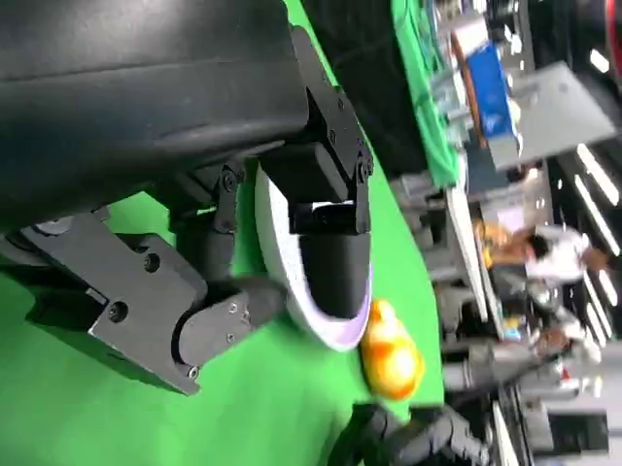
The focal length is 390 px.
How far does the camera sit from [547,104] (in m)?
1.385

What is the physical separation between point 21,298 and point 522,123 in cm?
157.5

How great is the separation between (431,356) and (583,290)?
491.6 centimetres

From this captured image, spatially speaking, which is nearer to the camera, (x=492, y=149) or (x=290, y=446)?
(x=290, y=446)

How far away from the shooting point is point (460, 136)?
3.393 feet

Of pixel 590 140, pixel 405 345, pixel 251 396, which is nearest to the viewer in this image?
pixel 251 396

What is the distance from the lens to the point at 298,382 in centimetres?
27.5

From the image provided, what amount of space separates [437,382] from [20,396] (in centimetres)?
64.3

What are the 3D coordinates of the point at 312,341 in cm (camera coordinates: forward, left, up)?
(30.8, 0.3, -8.6)

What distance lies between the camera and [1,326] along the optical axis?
125 millimetres

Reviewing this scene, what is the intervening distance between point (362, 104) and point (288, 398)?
2.714ft

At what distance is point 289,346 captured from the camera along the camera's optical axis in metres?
0.277

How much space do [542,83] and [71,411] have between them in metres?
1.777

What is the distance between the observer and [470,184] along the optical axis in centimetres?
178.0

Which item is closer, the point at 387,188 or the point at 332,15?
the point at 387,188

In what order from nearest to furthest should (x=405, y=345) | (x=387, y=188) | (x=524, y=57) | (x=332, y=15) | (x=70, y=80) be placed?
1. (x=70, y=80)
2. (x=405, y=345)
3. (x=387, y=188)
4. (x=332, y=15)
5. (x=524, y=57)

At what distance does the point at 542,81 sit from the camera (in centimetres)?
147.8

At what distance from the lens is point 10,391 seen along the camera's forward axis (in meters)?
0.123

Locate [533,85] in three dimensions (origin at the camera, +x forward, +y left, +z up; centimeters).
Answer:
(145.1, -82.9, 57.2)

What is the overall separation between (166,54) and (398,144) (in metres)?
0.999

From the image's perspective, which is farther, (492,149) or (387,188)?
(492,149)

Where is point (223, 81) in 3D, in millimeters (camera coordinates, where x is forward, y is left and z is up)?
(72, 18, 29)

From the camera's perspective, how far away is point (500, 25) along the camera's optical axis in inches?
216.05
